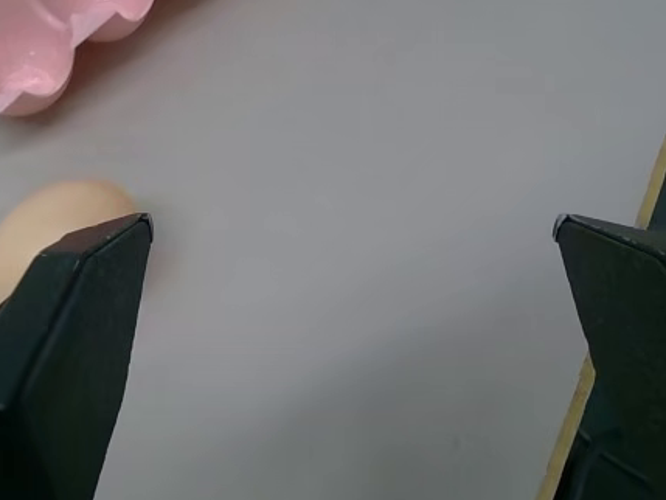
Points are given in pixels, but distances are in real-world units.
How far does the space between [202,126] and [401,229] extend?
0.085 m

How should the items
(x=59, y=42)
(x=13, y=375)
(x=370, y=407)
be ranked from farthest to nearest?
(x=59, y=42) → (x=370, y=407) → (x=13, y=375)

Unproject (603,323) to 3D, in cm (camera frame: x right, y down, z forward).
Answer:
(4.0, 1.1, 9.4)

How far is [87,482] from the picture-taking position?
0.237 ft

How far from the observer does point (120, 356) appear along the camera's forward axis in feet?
0.277

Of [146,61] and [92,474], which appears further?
[146,61]

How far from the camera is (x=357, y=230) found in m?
0.216

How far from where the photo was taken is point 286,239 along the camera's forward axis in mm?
210

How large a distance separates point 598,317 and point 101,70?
21.3cm

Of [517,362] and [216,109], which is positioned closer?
[517,362]

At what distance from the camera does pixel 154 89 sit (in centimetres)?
23.7

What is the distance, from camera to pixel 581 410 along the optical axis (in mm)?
195

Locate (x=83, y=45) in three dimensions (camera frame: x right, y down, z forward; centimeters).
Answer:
(-10.5, -8.6, 24.4)

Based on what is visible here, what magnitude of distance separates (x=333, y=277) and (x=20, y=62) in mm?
144

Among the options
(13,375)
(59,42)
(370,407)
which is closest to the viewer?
(13,375)

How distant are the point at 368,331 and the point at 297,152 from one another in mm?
75

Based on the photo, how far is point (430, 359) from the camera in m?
0.196

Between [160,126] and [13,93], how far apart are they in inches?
2.13

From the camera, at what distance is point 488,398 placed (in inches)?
7.58

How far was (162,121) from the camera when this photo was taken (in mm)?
229

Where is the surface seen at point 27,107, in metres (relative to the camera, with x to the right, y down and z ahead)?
(-0.107, -0.049, 0.203)

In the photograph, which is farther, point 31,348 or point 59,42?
point 59,42

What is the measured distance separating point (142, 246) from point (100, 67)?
0.174 m
